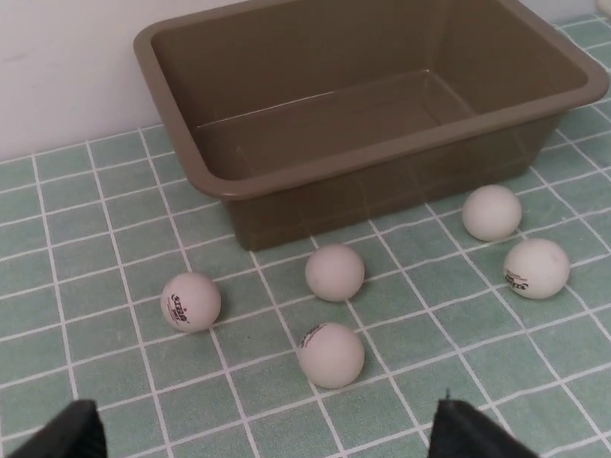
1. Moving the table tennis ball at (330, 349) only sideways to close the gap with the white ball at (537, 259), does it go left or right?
right
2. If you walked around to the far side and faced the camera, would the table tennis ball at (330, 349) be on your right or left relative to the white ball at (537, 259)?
right
